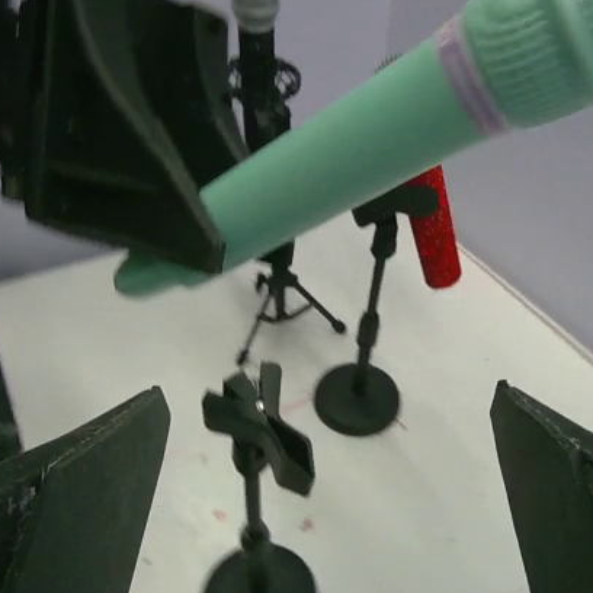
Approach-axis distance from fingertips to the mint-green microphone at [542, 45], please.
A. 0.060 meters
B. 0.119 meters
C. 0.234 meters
A. 0.060 meters
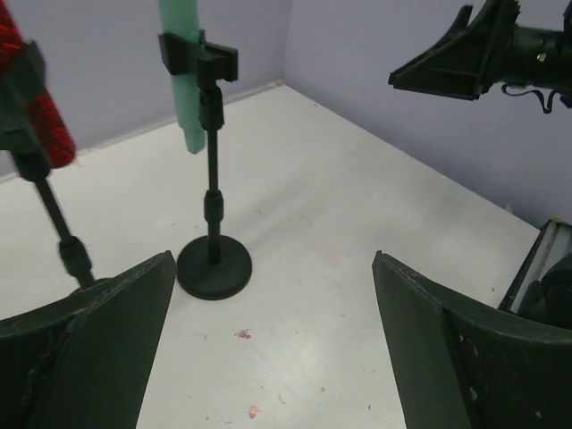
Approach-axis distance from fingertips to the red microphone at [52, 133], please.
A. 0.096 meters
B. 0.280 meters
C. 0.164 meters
C. 0.164 meters
